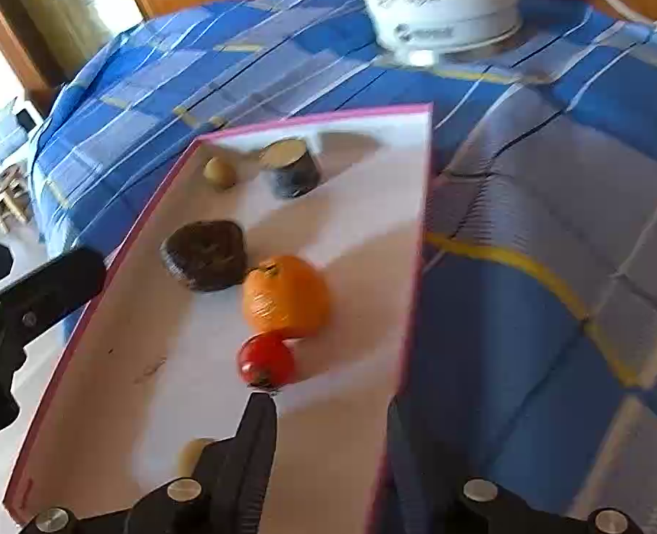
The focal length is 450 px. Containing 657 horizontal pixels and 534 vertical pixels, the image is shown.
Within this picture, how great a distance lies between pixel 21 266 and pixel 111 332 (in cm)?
168.9

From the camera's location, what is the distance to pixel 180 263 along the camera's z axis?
23.8 centimetres

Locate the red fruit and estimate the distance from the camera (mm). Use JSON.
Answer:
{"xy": [266, 359], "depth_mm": 188}

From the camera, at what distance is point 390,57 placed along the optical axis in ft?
1.325

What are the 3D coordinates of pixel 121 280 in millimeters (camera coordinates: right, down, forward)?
(-134, 7, 266)

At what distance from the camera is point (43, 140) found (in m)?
0.637

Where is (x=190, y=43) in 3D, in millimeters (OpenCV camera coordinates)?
(-247, -406, 705)

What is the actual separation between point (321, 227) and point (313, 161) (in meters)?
0.050

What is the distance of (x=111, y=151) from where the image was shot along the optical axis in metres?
0.472

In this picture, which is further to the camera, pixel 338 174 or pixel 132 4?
pixel 132 4

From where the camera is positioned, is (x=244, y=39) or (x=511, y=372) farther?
(x=244, y=39)

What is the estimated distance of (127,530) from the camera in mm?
61

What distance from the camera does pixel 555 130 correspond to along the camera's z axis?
0.860 feet

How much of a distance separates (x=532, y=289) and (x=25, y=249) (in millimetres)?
1976

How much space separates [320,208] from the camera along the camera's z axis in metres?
0.278

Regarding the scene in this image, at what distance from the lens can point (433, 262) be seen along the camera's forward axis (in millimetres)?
226

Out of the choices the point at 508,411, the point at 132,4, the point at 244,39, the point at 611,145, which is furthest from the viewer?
the point at 132,4

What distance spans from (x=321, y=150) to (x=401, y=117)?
66 millimetres
